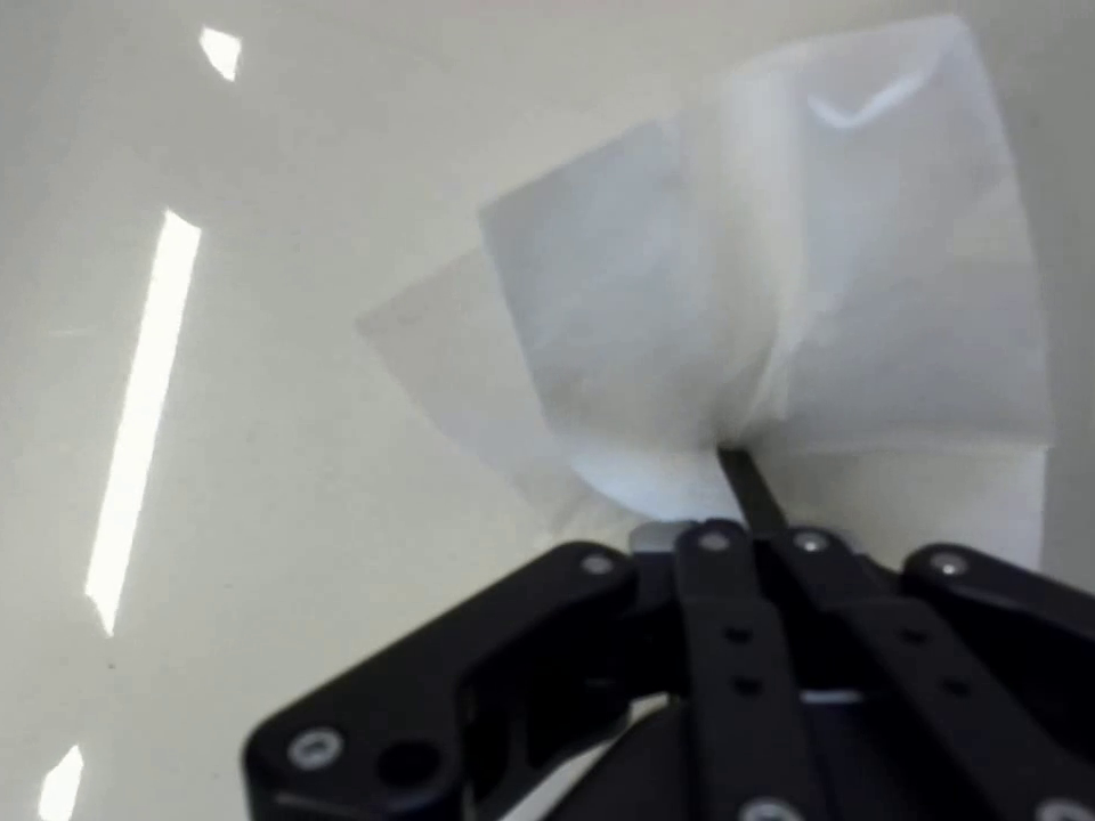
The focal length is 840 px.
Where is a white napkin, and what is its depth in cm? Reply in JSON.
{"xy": [762, 269], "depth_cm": 16.0}
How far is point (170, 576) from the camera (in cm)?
19.6
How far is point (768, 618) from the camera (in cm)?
10.1
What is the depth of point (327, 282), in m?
0.174
